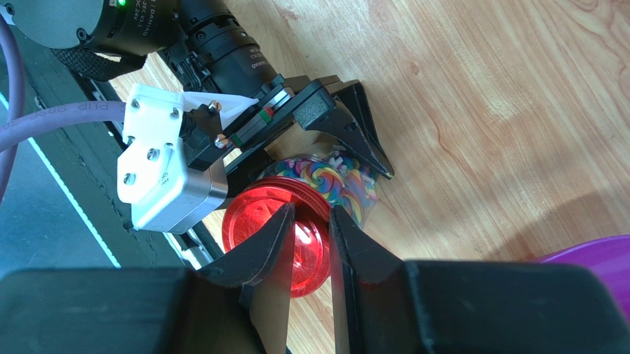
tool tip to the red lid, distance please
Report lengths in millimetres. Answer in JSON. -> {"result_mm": 20}
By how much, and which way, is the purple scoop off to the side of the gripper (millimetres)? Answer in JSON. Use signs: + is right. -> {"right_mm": 170}
